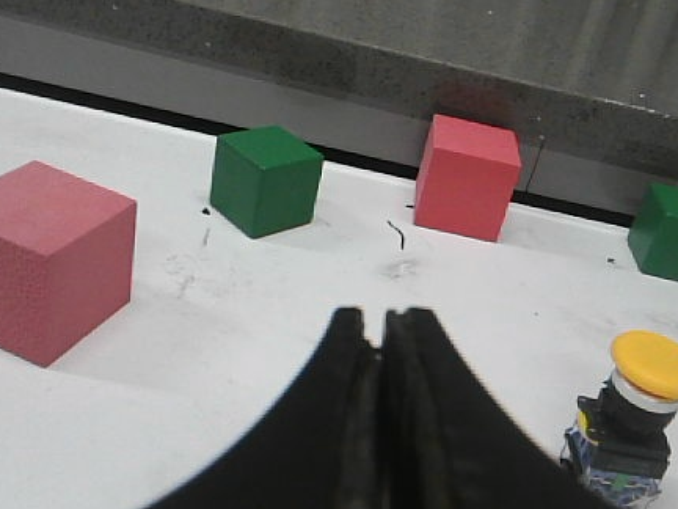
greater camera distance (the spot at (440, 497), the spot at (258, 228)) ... the spot at (258, 228)
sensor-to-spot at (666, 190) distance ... 0.53 meters
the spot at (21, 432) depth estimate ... 0.32 meters
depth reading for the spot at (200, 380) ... 0.36 meters
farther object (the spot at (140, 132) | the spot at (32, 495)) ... the spot at (140, 132)
